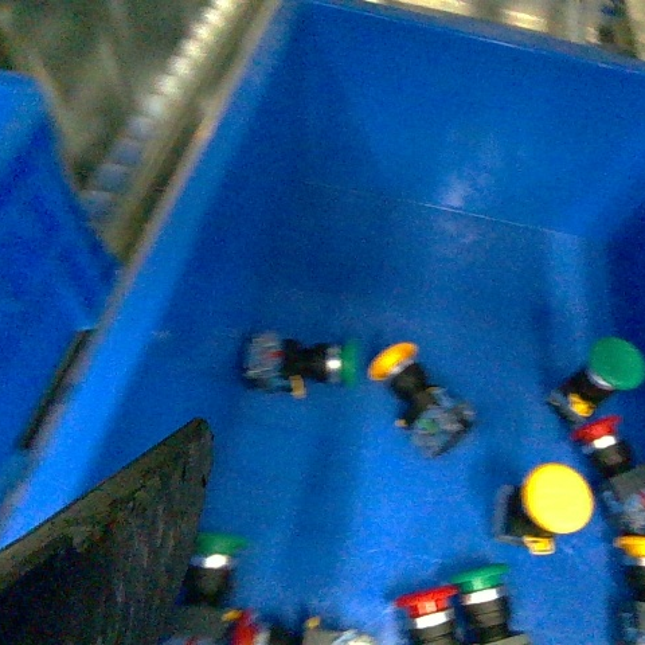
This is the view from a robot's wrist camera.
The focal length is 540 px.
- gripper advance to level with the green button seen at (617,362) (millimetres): 223
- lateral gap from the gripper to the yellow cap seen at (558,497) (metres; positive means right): +0.091
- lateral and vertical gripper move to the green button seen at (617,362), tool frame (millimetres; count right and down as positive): (+150, +129)
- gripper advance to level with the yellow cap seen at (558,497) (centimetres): 13.8
